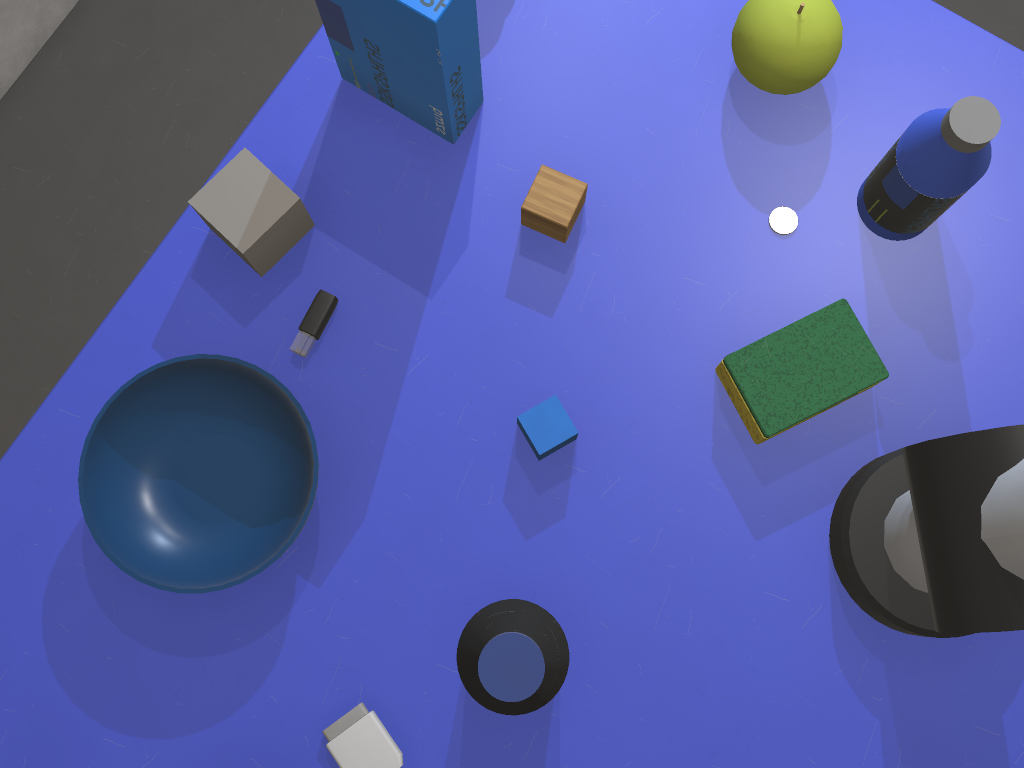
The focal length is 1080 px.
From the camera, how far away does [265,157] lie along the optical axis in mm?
778

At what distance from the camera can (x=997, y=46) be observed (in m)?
0.790

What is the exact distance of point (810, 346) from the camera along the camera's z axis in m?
0.710

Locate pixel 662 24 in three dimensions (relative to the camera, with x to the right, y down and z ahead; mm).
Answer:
(111, -264, 796)

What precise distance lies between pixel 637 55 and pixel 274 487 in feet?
1.325

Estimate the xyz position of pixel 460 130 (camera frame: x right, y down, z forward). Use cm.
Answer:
(-3.7, -18.1, 77.3)

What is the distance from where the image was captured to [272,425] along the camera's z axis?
0.729 meters

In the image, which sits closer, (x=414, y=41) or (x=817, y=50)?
(x=414, y=41)

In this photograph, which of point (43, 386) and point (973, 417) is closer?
point (973, 417)

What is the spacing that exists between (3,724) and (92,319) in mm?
1111

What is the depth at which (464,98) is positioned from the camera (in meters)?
0.740

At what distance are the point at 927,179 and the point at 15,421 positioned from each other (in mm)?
1455

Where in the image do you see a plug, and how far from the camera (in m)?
(362, 741), 0.688 m

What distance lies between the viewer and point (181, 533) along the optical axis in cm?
72.1

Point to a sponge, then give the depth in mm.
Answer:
(801, 371), 707 mm

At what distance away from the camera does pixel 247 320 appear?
754mm

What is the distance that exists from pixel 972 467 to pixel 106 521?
1.706 feet

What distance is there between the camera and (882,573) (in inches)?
26.86
